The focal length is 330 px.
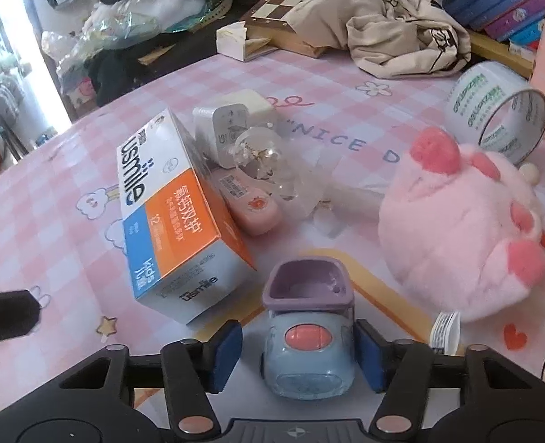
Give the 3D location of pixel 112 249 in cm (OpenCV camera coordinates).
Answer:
(-11.4, 1.8, 22.0)

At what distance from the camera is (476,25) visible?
0.373m

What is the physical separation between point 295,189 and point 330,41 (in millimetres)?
286

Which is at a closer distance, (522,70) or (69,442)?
(69,442)

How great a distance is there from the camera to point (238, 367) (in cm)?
15.6

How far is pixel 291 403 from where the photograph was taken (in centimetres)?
14.1

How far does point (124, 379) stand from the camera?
2.78 inches

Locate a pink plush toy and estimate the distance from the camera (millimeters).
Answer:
[463,226], 120 millimeters

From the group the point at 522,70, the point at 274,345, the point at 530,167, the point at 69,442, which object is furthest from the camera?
the point at 522,70

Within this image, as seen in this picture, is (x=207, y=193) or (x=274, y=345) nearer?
(x=274, y=345)

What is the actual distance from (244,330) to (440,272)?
0.333 feet

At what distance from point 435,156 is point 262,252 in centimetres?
11.4

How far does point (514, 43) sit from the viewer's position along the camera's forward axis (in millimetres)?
324

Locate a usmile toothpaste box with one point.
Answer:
[170, 213]

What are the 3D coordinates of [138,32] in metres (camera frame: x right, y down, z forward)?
(-0.195, -0.274, 0.403)

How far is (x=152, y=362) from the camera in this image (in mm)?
86

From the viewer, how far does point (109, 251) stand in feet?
0.721

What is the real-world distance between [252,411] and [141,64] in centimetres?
52.0

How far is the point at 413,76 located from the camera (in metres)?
0.348
